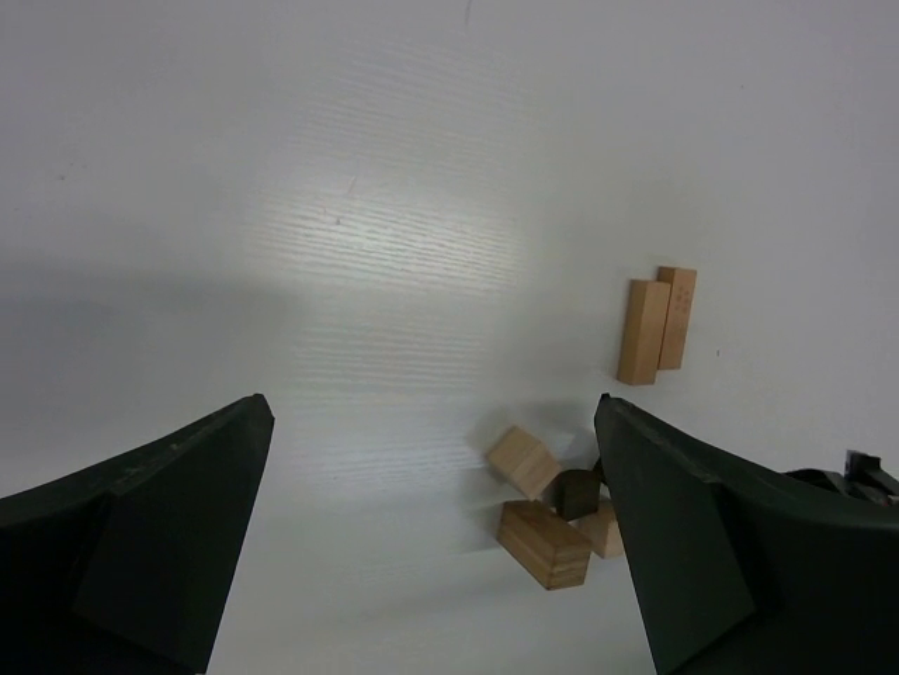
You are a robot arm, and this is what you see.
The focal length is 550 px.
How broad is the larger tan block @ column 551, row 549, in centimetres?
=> 4 centimetres or so.
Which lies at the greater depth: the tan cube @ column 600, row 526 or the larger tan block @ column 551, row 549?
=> The tan cube is the farther one.
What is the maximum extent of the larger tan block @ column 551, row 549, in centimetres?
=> About 7 centimetres.
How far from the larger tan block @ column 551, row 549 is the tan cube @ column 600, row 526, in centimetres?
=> Best guess: 8 centimetres.
